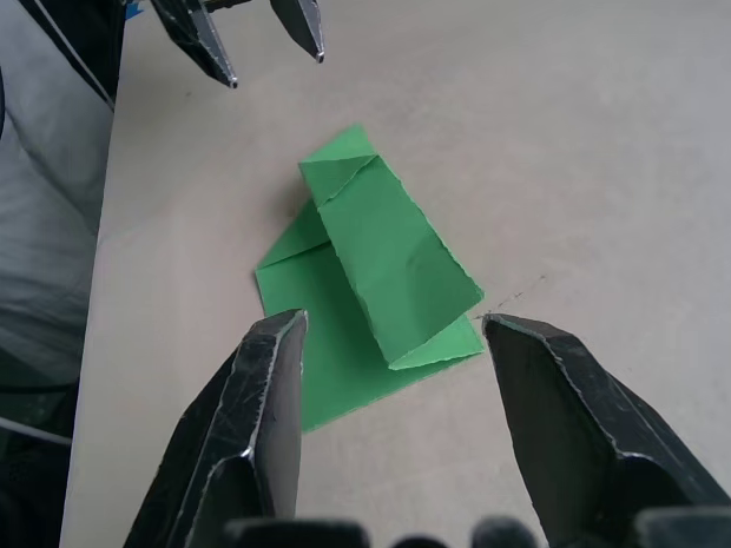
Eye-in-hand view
the spot at column 156, row 305 distance from lens (centimeters):
21
depth difference (the spot at column 430, row 112 farther than the spot at column 561, row 192) (centimeters):
5
relative depth the spot at column 56, row 319 wrt the spot at column 666, row 321 (centimeters):
39
